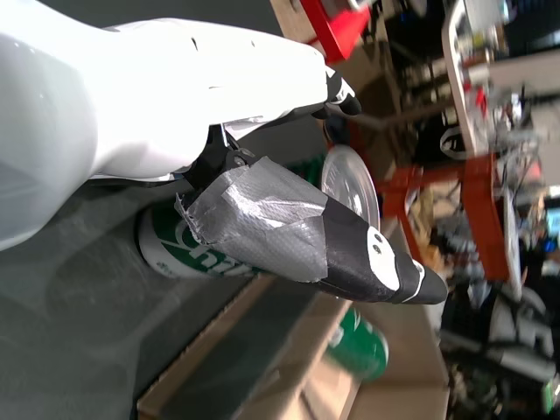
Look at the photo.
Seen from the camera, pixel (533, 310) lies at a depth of 1.592m.
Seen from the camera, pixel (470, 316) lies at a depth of 1.591m.
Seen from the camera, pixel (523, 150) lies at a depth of 1.366m.
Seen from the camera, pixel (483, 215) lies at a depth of 1.091m.
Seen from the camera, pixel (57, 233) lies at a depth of 0.171m.
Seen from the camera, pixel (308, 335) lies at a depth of 0.186m.
